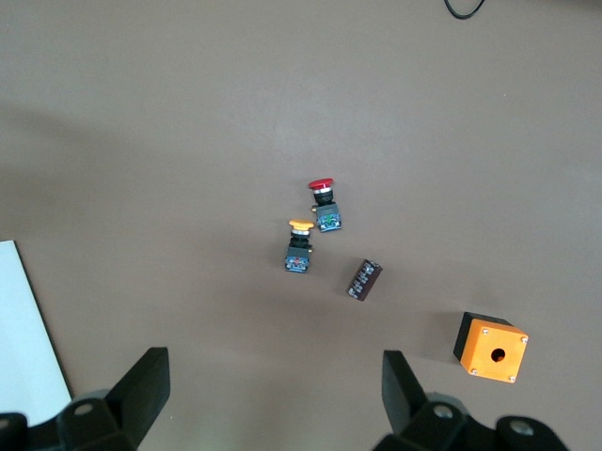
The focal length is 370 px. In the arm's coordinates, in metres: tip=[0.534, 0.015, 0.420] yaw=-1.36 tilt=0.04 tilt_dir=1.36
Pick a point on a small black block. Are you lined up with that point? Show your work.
Small black block: at (364, 278)
Going straight down, the gripper lands at: (302, 238)
Error right in the image: about 0.096 m
Error up in the image: about -0.063 m
Image right, in the arm's axes = (cos(yaw), sin(yaw)) = (cos(-1.36), sin(-1.36)) = (0.209, -0.978)
Image up, in the arm's axes = (-sin(yaw), cos(yaw)) = (0.978, 0.209)
Move = error right * image right + error up * image up = 0.096 * (0.209, -0.978) + (-0.063) * (0.978, 0.209) = (-0.042, -0.107) m
Goal = tip + move = (0.534, 0.015) + (-0.042, -0.107) = (0.492, -0.092) m
Distance to move = sqrt((-0.042)^2 + (-0.107)^2) = 0.115 m
Lined up (within 0.02 m)? 0.115 >= 0.02, so no
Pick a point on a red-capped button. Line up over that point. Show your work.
Red-capped button: at (324, 201)
Going straight down, the gripper lands at: (302, 238)
Error right in the image: about 0.036 m
Error up in the image: about 0.057 m
Image right, in the arm's axes = (cos(yaw), sin(yaw)) = (cos(-1.36), sin(-1.36)) = (0.209, -0.978)
Image up, in the arm's axes = (-sin(yaw), cos(yaw)) = (0.978, 0.209)
Move = error right * image right + error up * image up = 0.036 * (0.209, -0.978) + 0.057 * (0.978, 0.209) = (0.063, -0.023) m
Goal = tip + move = (0.534, 0.015) + (0.063, -0.023) = (0.597, -0.008) m
Distance to move = sqrt(0.063^2 + (-0.023)^2) = 0.067 m
Lined up to begin with (within 0.02 m)? 0.067 >= 0.02, so no
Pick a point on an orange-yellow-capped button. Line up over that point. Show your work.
Orange-yellow-capped button: at (299, 246)
Going straight down, the gripper lands at: (302, 238)
Error right in the image: about -0.005 m
Error up in the image: about -0.012 m
Image right, in the arm's axes = (cos(yaw), sin(yaw)) = (cos(-1.36), sin(-1.36)) = (0.209, -0.978)
Image up, in the arm's axes = (-sin(yaw), cos(yaw)) = (0.978, 0.209)
Move = error right * image right + error up * image up = -0.005 * (0.209, -0.978) + (-0.012) * (0.978, 0.209) = (-0.013, 0.002) m
Goal = tip + move = (0.534, 0.015) + (-0.013, 0.002) = (0.521, 0.017) m
Distance to move = sqrt((-0.013)^2 + 0.002^2) = 0.013 m
Lined up to begin with (within 0.02 m)? 0.013 < 0.02, so yes
